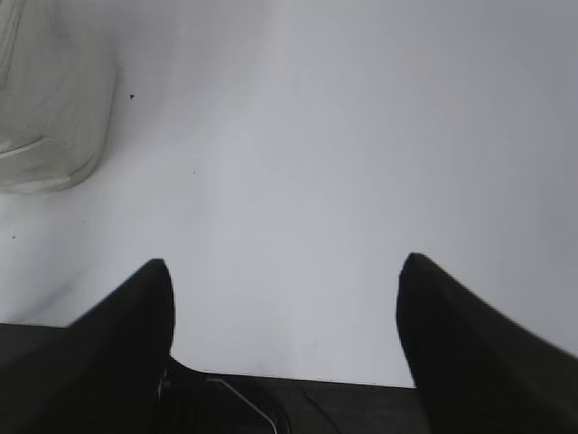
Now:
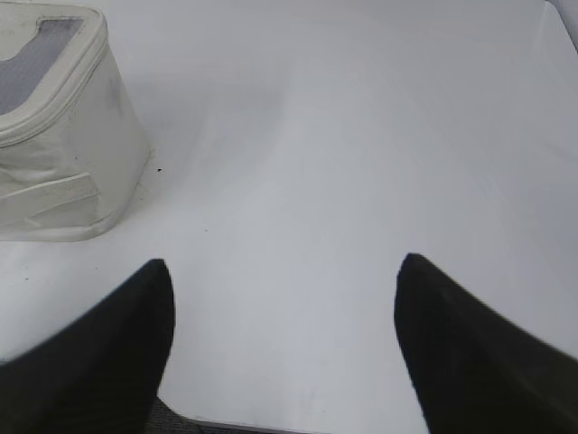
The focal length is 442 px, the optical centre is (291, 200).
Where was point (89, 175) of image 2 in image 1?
[51, 136]
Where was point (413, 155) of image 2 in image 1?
[425, 67]
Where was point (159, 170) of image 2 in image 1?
[131, 97]
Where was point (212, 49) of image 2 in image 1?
out of view
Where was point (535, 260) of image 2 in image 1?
[548, 199]
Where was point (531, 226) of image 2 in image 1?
[550, 157]
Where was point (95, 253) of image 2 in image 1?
[78, 205]
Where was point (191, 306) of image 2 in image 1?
[188, 261]
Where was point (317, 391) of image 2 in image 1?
[318, 343]
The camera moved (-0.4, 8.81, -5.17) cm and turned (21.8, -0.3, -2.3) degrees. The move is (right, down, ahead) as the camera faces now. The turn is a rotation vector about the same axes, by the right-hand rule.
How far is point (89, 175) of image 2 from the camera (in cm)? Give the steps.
Same point in image 1: (51, 136)
Lens distortion: small
With the camera's turn undone = (51, 136) rotated by (-21.8, 0.3, 2.3) degrees = (50, 297)
Disparity in y = 297 - 175 = 122 px
Pixels from centre = 297 - 200 = 97 px
Depth = (focal length · move down - pixels from centre · move ahead) / disparity = (442 · 8.81 - 97 · (-5.17)) / 122 = (3894.02 - (-501.49)) / 122 = 4395.51 / 122 = 36.0 cm
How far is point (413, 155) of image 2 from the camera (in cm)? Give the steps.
Same point in image 1: (425, 67)
Lens distortion: small
With the camera's turn undone = (425, 67) rotated by (-21.8, 0.3, 2.3) degrees = (424, 244)
Disparity in y = 244 - 155 = 89 px
Pixels from centre = 244 - 200 = 44 px
Depth = (focal length · move down - pixels from centre · move ahead) / disparity = (442 · 8.81 - 44 · (-5.17)) / 89 = (3894.02 - (-227.48)) / 89 = 4121.5 / 89 = 46.3 cm
